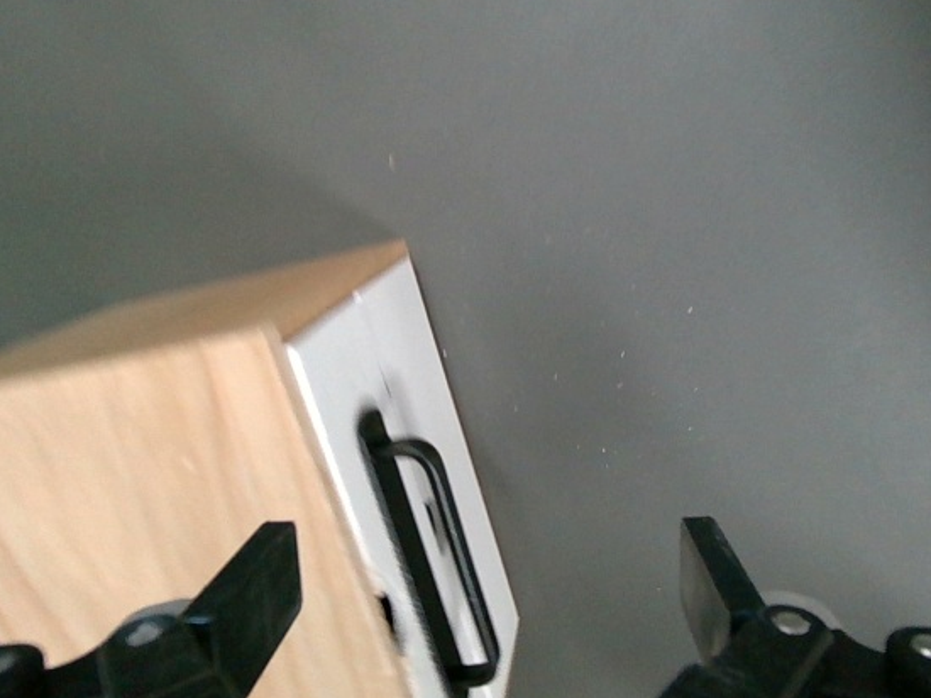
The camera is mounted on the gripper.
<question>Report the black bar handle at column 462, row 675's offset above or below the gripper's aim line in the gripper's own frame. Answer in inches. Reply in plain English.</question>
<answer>The up/down move of the end effector in its own frame that lines it up with the black bar handle at column 462, row 675 is 6.6 in down.</answer>
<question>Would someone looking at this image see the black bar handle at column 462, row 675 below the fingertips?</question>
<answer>Yes.</answer>
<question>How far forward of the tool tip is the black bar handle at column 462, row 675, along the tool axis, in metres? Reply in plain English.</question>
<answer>Ignoring sideways offset, the black bar handle at column 462, row 675 is ahead of the fingertips along the gripper's pointing direction by 0.202 m.</answer>
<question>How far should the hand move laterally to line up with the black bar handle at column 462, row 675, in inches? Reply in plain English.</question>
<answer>Centering the tool tip on the black bar handle at column 462, row 675 calls for a sideways translation of 1.2 in to the left.</answer>
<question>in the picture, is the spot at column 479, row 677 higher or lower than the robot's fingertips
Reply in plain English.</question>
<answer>The spot at column 479, row 677 is lower in the picture.</answer>
